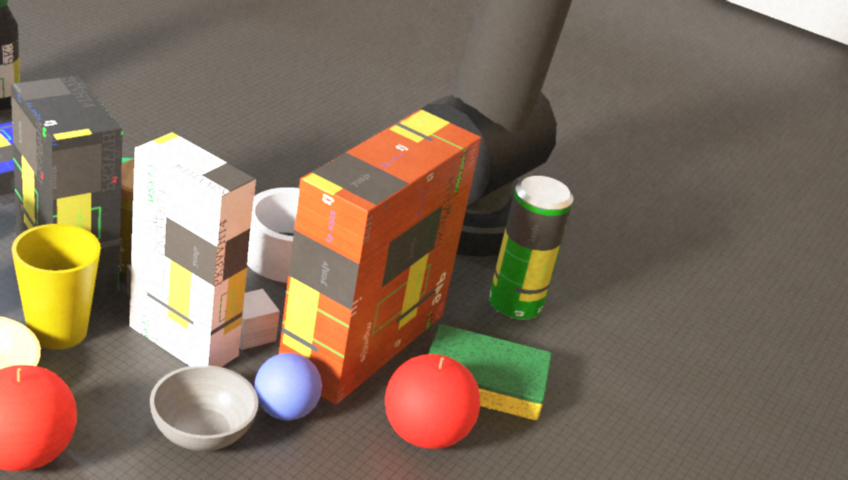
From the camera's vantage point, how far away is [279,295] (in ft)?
3.556

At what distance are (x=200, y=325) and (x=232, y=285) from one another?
0.143 ft

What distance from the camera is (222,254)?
2.997ft

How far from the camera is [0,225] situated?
1.102 m

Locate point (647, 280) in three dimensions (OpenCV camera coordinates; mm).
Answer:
(230, 42, 1205)

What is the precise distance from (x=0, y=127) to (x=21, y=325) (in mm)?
323

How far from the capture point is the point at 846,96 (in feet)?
5.516

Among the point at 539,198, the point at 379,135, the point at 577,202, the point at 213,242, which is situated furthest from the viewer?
the point at 577,202

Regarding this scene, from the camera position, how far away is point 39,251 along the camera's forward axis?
972mm

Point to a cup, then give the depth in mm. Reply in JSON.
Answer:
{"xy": [56, 291], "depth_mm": 931}

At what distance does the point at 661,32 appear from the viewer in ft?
5.793

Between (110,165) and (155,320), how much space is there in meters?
0.135

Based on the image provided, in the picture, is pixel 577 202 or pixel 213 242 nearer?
pixel 213 242

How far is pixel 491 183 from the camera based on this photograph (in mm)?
1134

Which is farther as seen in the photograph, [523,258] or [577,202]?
[577,202]

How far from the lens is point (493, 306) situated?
1.115m

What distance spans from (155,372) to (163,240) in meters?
0.115

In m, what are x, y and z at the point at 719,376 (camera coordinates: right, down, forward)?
(0.276, 0.127, 1.092)

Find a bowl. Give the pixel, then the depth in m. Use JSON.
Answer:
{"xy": [203, 407], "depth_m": 0.940}
